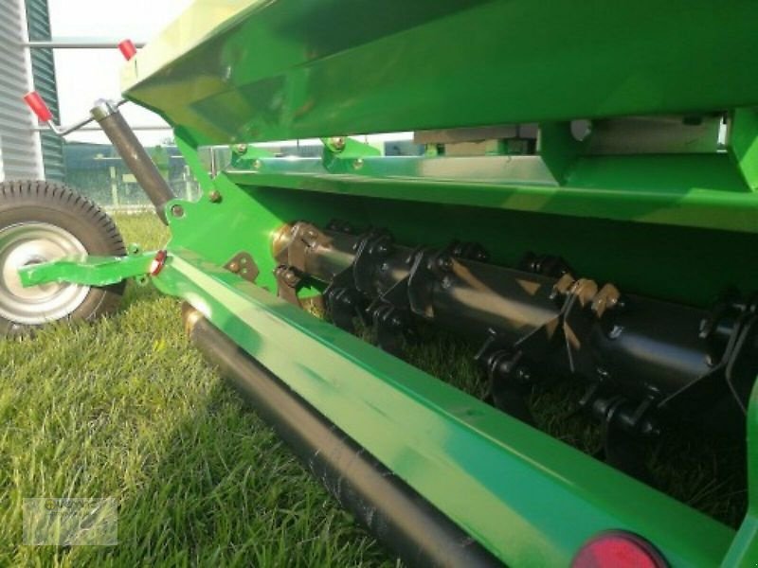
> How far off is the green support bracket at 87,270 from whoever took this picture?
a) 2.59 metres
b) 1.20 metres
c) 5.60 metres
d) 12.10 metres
a)
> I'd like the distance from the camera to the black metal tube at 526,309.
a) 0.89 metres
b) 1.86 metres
b)
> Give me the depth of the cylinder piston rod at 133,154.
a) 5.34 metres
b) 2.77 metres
b)
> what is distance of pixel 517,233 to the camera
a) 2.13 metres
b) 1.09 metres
a)
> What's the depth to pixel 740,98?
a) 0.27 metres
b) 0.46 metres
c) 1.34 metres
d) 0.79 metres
c)
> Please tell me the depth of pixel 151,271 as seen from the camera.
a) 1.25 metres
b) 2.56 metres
b)
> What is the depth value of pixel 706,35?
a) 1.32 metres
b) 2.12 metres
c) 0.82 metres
a)
